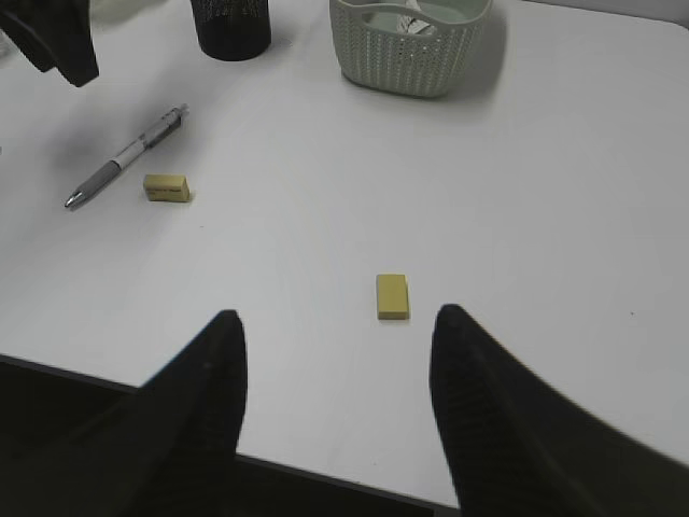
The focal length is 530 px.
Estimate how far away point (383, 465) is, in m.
0.318
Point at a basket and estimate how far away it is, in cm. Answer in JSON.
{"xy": [381, 58], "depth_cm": 49.5}
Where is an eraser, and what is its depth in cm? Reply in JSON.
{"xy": [393, 298], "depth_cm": 37.5}
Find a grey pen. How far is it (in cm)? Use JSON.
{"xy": [154, 135], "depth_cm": 47.4}
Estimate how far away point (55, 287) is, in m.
0.387
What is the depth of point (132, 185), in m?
0.447
